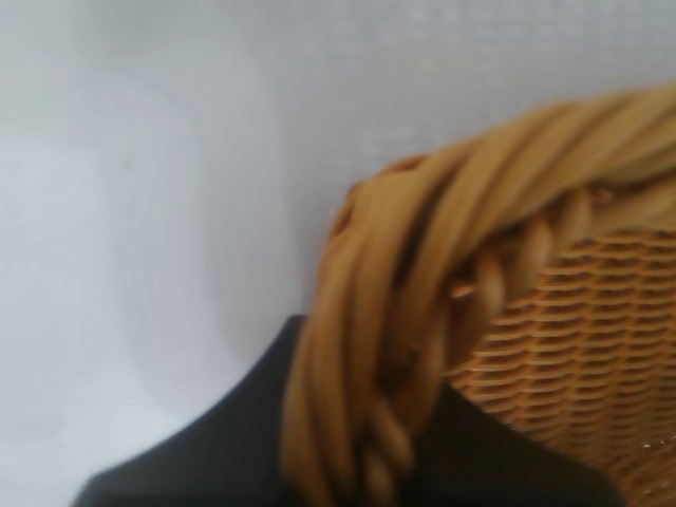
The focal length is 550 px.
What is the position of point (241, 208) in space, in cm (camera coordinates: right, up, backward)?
(-3.2, 0.9, -17.2)

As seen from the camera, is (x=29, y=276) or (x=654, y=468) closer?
(x=29, y=276)

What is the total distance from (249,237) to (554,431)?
125 mm

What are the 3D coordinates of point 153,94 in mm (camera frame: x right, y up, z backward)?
(-53, 40, -152)

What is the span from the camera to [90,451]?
7.17 inches

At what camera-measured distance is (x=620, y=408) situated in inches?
7.88

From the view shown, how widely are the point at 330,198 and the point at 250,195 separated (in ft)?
0.086

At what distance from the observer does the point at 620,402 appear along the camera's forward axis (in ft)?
0.653

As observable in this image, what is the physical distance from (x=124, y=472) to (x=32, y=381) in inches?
5.15

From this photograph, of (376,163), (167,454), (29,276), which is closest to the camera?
(167,454)

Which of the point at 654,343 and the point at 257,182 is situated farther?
the point at 654,343

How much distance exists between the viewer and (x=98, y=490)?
2.16 inches

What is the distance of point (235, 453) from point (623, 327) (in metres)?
0.163

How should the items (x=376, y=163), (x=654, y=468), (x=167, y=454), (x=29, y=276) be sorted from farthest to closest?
1. (x=654, y=468)
2. (x=376, y=163)
3. (x=29, y=276)
4. (x=167, y=454)

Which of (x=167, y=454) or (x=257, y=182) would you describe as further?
(x=257, y=182)

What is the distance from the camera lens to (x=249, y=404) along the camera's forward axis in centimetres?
8.1

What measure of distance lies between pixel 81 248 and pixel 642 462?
21.6cm

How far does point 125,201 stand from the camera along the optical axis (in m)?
0.159

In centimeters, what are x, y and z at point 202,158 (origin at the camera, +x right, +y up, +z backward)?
(-4.2, 2.4, -16.2)

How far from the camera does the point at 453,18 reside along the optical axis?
0.173 meters

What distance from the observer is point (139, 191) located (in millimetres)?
160

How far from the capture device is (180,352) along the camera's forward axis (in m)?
0.181
